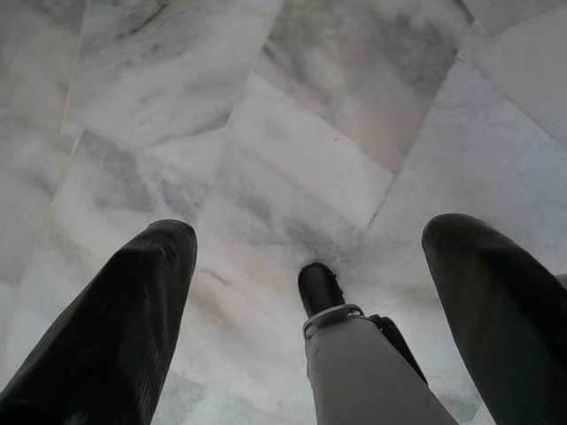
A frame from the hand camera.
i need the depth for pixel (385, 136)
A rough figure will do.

Roughly 62 cm from the viewpoint.

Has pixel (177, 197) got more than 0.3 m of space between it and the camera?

Yep

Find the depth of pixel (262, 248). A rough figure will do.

I'd estimate 64 cm.

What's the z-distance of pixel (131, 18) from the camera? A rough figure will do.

Estimated at 65 cm.

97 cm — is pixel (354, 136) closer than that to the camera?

Yep

